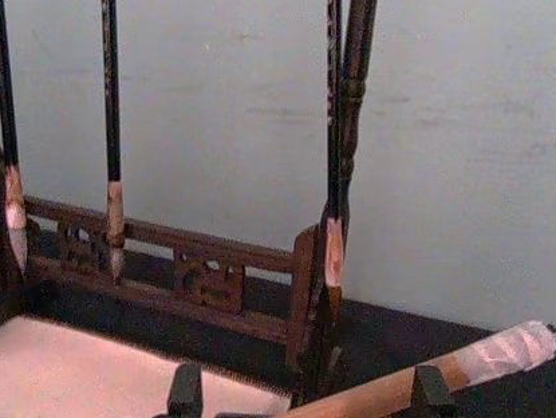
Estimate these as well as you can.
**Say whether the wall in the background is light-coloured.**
Yes

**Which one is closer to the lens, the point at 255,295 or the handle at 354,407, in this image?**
The handle at 354,407

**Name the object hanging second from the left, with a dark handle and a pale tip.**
a brush

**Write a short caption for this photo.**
Brushes hanging from a carved wooden stand

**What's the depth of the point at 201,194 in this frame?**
51.1 centimeters

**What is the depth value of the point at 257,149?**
47.4 centimeters

